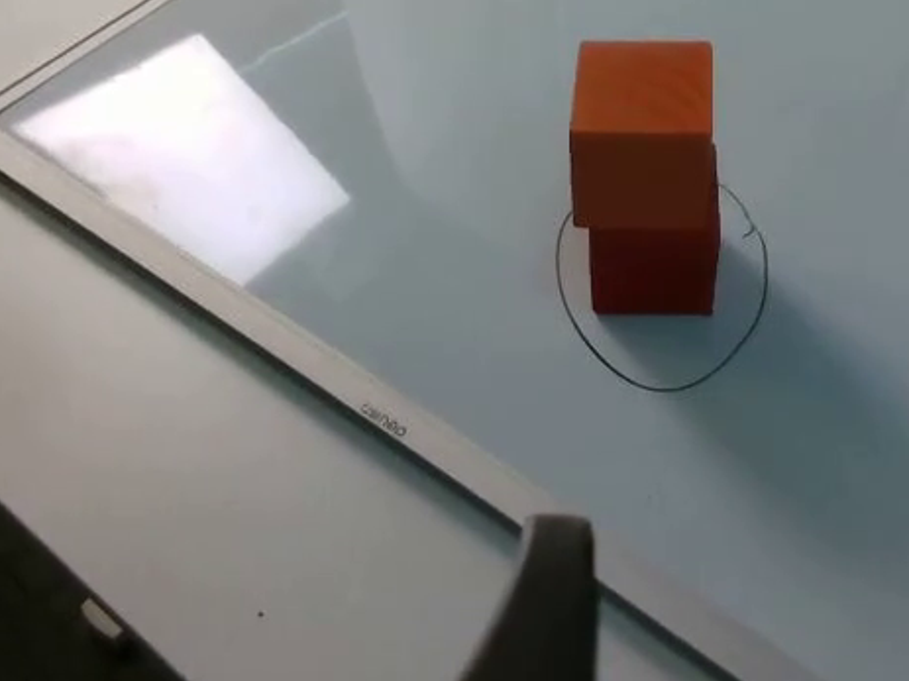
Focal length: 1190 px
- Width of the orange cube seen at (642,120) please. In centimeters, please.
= 4.8
